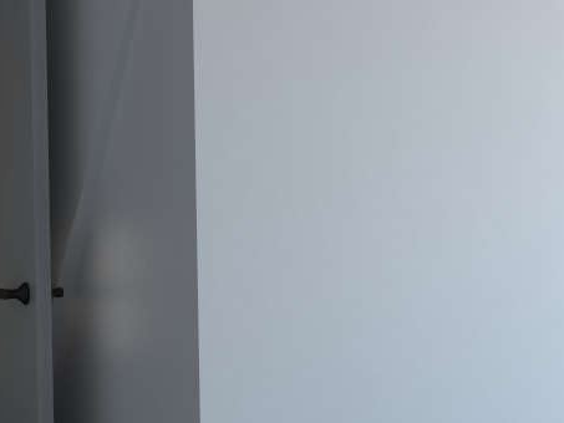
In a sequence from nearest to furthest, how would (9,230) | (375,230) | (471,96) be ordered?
1. (375,230)
2. (471,96)
3. (9,230)

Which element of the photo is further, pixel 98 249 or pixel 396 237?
pixel 98 249

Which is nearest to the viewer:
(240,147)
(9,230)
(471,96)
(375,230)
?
(240,147)

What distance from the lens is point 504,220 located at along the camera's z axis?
2875mm

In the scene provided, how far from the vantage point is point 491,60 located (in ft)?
9.41

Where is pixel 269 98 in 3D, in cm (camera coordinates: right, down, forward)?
(-3, -26, 251)

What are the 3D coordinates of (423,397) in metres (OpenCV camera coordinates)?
(0.35, 0.46, 2.71)

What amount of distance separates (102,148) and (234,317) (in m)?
0.69

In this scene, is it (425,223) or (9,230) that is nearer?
(425,223)

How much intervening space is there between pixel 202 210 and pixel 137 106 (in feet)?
1.37

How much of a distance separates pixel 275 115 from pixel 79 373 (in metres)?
1.03

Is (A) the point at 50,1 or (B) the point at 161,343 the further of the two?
(A) the point at 50,1

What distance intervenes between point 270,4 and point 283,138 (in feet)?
1.00

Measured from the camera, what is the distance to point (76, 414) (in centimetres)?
308

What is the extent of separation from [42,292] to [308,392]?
0.77 m

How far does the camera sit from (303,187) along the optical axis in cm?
255

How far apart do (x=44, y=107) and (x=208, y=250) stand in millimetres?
721

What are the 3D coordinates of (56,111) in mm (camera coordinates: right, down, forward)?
(-623, -276, 3058)

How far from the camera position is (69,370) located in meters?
3.13

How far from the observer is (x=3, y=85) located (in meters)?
3.06

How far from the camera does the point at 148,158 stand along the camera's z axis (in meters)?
2.63

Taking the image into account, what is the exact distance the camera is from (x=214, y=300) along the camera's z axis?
7.93 feet

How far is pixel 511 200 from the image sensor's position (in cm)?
289
